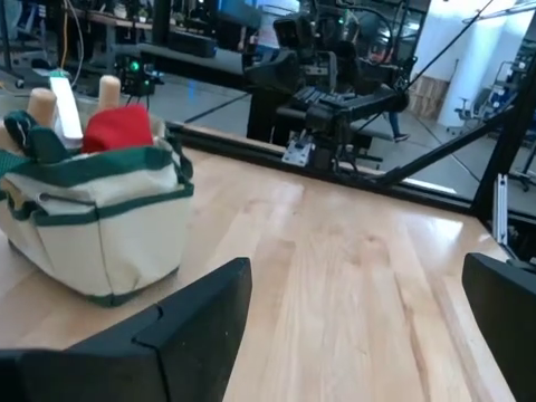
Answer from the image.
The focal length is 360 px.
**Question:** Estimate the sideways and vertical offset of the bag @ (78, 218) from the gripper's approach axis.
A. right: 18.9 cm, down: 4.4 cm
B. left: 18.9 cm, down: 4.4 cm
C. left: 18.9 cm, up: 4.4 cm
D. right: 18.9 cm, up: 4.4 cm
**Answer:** B

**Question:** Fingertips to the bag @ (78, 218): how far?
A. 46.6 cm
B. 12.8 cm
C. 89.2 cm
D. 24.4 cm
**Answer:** D

